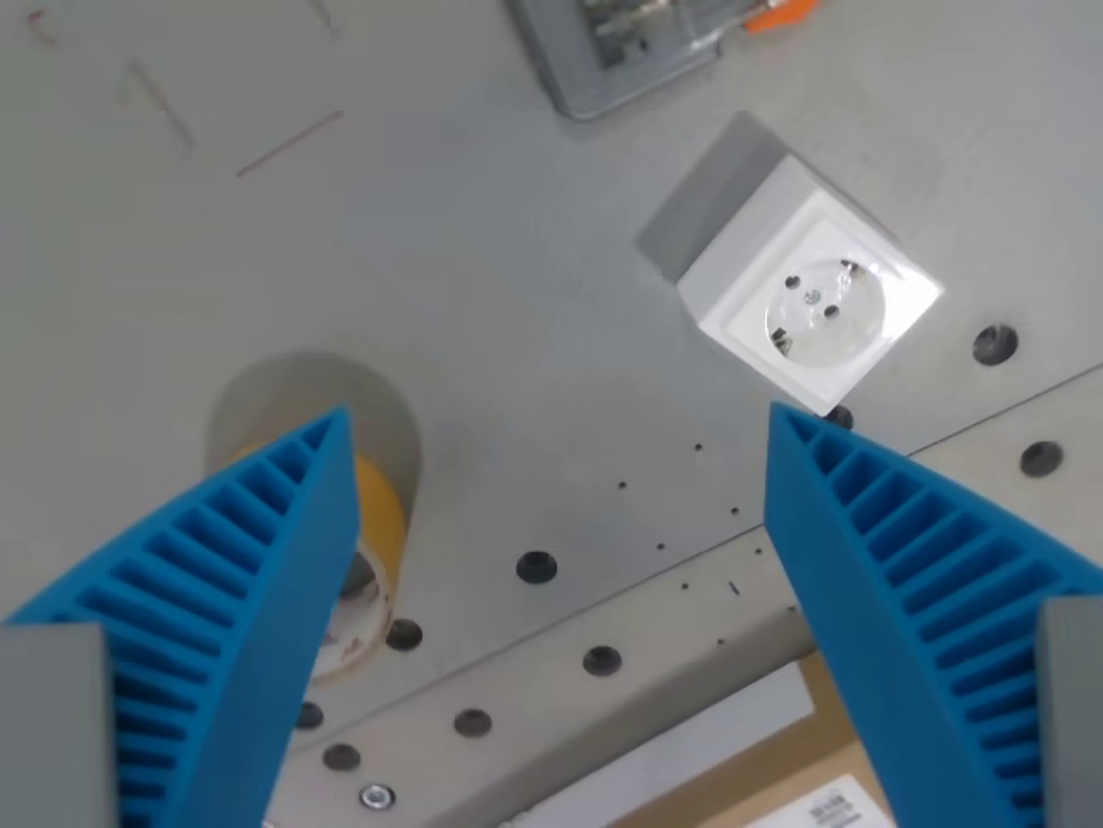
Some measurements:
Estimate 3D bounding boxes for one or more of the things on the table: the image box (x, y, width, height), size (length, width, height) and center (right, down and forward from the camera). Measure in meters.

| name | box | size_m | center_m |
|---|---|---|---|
| white power socket | [677, 155, 266, 259] | [0.063, 0.062, 0.051] | [0.090, -0.048, 0.379] |

